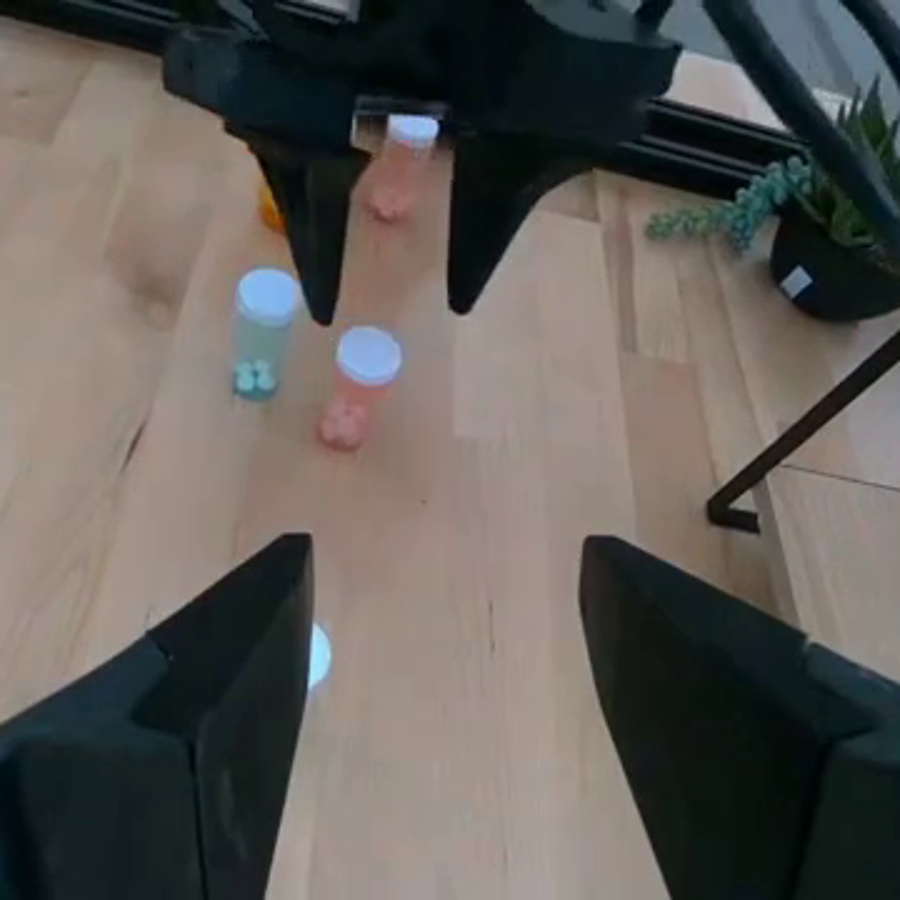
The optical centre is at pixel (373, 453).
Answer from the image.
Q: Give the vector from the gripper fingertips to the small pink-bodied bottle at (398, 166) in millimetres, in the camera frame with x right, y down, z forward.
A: (4, -173, 336)
